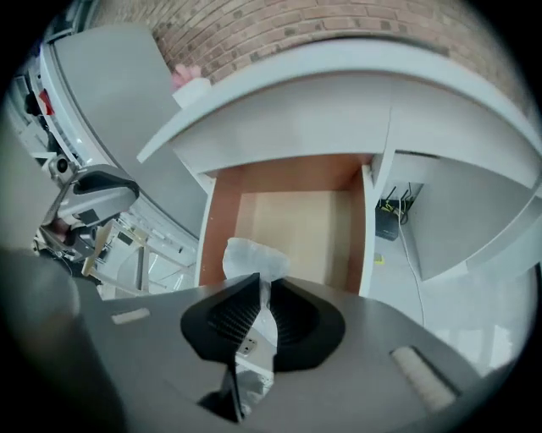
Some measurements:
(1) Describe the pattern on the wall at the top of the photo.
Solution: A brick pattern
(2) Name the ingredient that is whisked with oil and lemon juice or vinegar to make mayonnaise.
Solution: Egg yolk
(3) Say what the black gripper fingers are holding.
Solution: Something white and crumpled, like tissue
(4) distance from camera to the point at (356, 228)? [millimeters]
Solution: 184 millimetres
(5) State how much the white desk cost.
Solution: Can't tell from the photo
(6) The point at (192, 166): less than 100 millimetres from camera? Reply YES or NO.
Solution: NO
